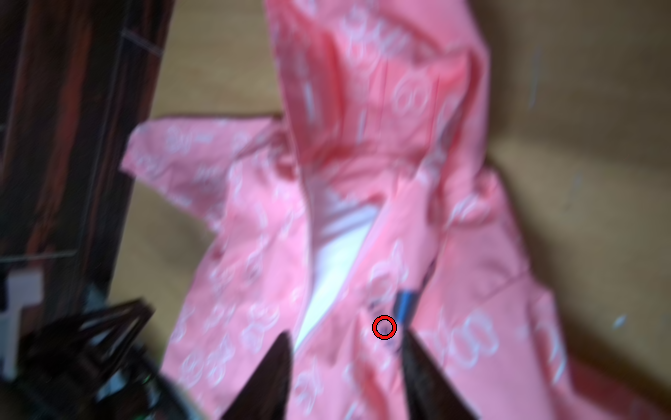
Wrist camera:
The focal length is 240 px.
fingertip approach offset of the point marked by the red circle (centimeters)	9.6
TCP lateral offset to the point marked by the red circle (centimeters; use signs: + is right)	+4.7
